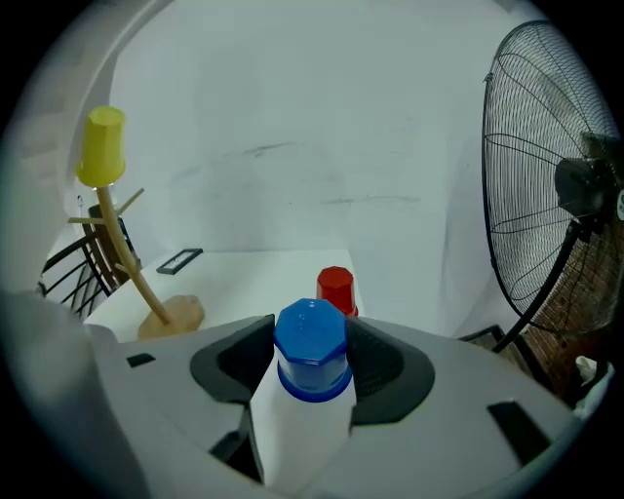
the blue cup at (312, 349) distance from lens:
7 cm
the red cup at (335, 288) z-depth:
18 cm
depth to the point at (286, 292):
28 cm
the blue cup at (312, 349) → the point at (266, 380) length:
14 cm
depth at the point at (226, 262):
41 cm
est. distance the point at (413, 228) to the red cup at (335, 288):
34 cm
